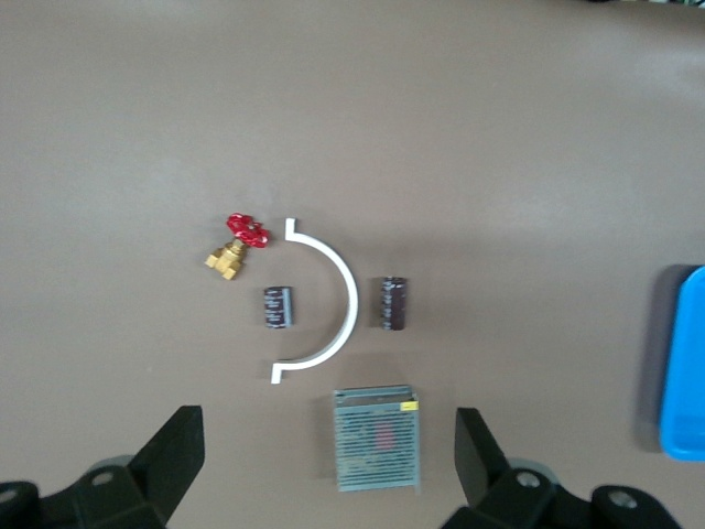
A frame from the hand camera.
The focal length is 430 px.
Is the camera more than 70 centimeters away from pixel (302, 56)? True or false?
false

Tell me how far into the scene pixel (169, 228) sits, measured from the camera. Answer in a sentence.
It's roughly 50.0 centimeters from the lens.

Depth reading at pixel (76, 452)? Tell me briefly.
About 51.9 centimeters.

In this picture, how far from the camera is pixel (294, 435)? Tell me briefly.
Roughly 54.3 centimeters from the viewpoint.

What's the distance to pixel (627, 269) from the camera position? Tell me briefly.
Somewhere near 56.1 centimeters.

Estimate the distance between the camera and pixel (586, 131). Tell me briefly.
Depth: 53.4 centimeters.

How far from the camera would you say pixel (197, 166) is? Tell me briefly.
49.5 centimeters or so.

